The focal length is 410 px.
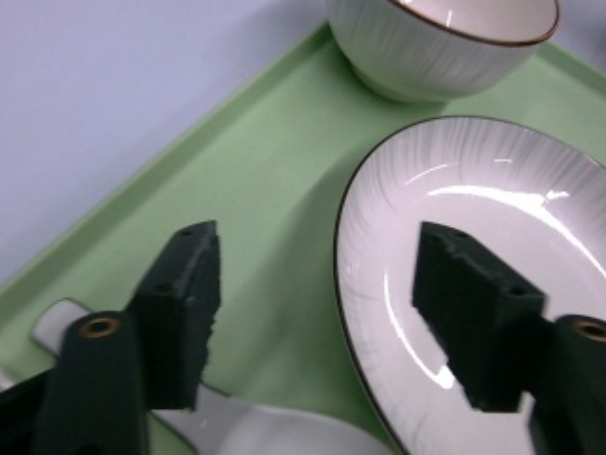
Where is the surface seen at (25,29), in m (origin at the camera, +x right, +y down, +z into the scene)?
(-0.141, -0.101, 0.199)

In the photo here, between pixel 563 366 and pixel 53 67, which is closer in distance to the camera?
pixel 563 366

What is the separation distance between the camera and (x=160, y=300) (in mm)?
69

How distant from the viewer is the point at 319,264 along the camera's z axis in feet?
0.582

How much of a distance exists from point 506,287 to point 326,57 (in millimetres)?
204

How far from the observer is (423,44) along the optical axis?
17.8 cm

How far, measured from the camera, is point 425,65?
18.8 centimetres

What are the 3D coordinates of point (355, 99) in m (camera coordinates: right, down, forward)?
(0.029, -0.072, 0.233)

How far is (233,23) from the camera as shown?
24.2 centimetres

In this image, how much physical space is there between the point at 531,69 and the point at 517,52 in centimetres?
13.5

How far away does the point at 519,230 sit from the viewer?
0.712ft

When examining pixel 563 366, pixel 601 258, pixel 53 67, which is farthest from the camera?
pixel 601 258

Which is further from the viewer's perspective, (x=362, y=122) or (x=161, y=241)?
(x=362, y=122)

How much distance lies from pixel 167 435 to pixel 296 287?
0.071 m

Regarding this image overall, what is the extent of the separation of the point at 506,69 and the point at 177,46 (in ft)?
0.551

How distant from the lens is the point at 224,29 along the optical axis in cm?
23.7

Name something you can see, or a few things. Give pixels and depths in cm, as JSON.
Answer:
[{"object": "bare tray", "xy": [260, 162], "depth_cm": 19.5}, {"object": "spoon", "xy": [279, 433], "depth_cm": 14.2}, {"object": "bowl", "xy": [440, 36], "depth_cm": 17.3}]

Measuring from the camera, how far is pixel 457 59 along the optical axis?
0.594ft
